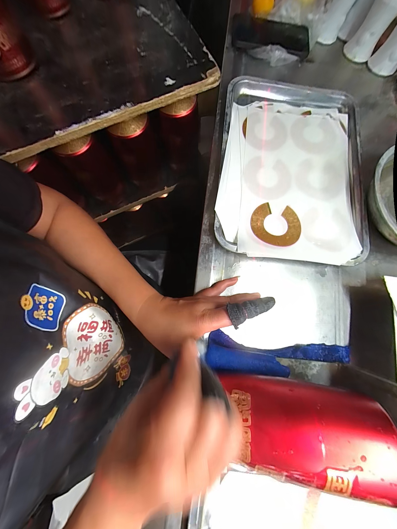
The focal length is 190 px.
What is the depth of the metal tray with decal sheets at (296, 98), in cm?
33.5
